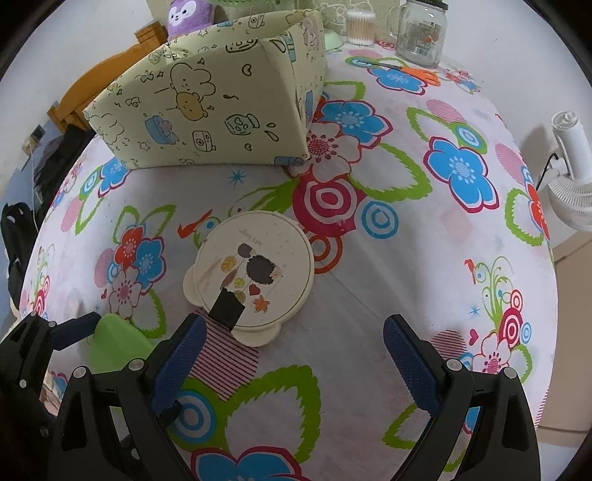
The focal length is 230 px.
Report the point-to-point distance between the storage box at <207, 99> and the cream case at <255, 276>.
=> Somewhere around 0.109 m.
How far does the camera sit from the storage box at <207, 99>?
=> Roughly 0.105 m.
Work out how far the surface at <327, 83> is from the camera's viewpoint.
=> 0.212 m from the camera.
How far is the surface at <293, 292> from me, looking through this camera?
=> It's roughly 0.121 m from the lens.
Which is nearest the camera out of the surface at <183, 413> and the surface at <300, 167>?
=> It's the surface at <183, 413>.
